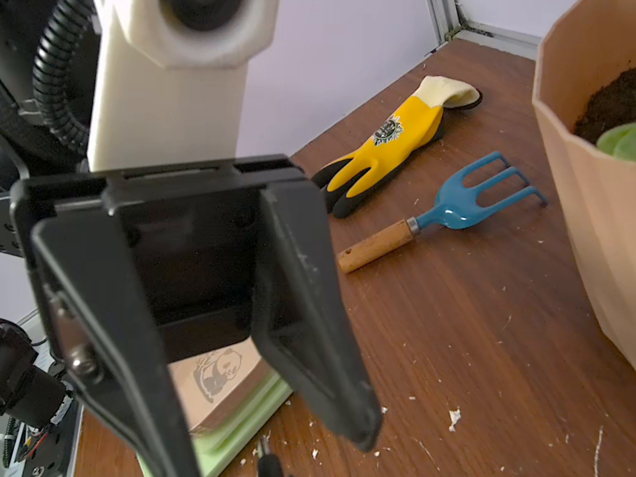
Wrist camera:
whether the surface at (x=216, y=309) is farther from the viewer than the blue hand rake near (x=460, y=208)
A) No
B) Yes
A
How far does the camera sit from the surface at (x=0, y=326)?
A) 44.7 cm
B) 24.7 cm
A
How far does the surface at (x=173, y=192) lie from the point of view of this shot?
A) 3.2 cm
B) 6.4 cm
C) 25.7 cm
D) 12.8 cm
D
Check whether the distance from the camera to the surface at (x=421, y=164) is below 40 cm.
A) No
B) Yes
A
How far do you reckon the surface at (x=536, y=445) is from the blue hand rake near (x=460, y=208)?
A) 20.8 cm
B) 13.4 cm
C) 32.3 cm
A
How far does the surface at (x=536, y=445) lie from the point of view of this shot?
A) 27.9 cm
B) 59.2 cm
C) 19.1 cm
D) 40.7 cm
A
